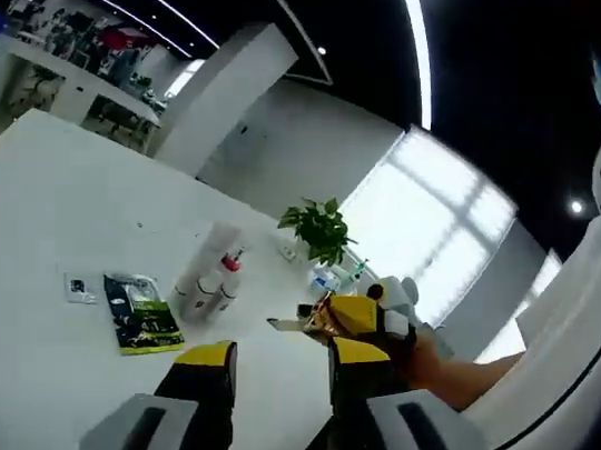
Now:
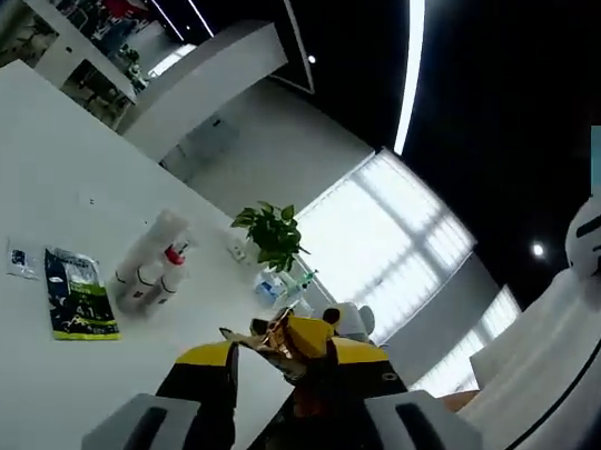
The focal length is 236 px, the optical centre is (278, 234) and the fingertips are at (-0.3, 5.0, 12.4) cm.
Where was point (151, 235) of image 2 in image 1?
[207, 247]
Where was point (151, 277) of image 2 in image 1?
[211, 286]
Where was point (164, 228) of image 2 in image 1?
[217, 239]
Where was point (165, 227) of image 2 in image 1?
[218, 238]
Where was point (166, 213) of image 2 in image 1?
[218, 225]
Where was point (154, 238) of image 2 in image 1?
[209, 249]
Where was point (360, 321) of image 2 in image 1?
[403, 293]
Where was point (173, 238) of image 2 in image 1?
[227, 247]
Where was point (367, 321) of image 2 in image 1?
[411, 292]
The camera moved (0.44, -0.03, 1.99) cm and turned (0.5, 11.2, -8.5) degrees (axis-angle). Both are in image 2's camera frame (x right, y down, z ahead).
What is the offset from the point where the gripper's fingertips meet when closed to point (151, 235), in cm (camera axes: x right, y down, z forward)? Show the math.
In image 1: (207, 247)
Lens distortion: too large to triangulate
Depth by eye ≈ 31.3 cm
Right of the camera ≈ -18.8 cm
Down from the camera ≈ 0.1 cm
Offset = (right, down, depth) − fingertips = (-18.8, 0.1, 31.3) − (-0.3, 5.0, 12.4) = (-18.5, -4.9, 18.9) cm
Would the fingertips close on that exact spot? no
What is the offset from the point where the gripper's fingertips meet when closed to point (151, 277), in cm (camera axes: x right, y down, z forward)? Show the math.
In image 1: (211, 286)
Lens distortion: too large to triangulate
Depth by eye ≈ 31.6 cm
Right of the camera ≈ -19.2 cm
Down from the camera ≈ 6.5 cm
Offset = (right, down, depth) − fingertips = (-19.2, 6.5, 31.6) − (-0.3, 5.0, 12.4) = (-18.9, 1.5, 19.2) cm
Would the fingertips close on that exact spot? no
